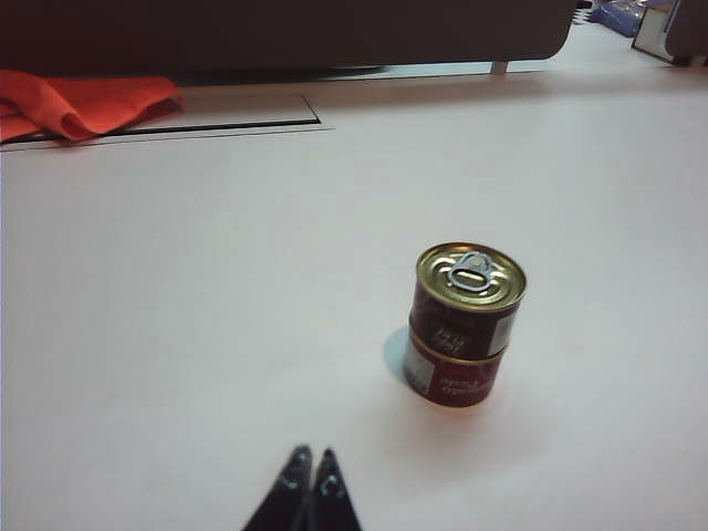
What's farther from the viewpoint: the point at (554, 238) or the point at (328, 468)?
point at (554, 238)
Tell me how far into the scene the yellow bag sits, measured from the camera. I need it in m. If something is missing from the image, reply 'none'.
none
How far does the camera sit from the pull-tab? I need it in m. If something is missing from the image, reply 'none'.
0.256
